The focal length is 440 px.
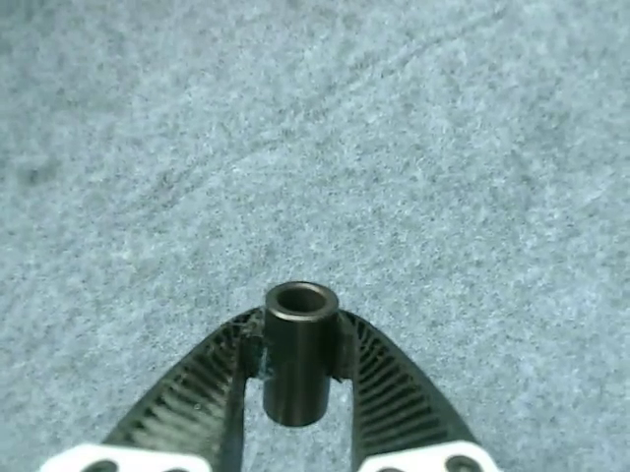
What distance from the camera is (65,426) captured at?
0.571ft

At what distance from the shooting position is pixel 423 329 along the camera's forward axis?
0.172m

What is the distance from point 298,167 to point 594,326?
129mm

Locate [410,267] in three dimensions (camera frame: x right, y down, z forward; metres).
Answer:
(0.033, 0.012, 0.173)

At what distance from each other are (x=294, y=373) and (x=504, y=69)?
144 mm

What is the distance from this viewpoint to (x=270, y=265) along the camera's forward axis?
0.575 feet

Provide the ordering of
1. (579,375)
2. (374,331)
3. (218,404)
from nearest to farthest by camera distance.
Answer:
(218,404)
(374,331)
(579,375)

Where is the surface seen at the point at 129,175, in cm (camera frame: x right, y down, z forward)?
(-8.0, -2.5, 18.1)

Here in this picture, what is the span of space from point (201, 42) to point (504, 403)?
186 mm

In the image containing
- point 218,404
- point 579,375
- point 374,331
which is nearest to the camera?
point 218,404

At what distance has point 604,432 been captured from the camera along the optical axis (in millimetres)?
165

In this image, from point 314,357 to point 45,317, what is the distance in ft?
0.417

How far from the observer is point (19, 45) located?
18.7 centimetres

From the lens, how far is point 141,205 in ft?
0.590

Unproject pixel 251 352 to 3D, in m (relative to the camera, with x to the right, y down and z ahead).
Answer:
(-0.019, 0.029, 0.111)

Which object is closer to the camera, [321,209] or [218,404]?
[218,404]

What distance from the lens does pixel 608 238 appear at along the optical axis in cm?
17.1

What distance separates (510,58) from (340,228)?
96 mm

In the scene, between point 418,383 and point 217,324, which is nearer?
point 418,383

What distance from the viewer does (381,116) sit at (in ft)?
0.585

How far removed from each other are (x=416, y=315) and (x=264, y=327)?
0.077m

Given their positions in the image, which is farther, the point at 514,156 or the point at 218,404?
the point at 514,156

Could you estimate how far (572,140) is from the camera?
174 millimetres
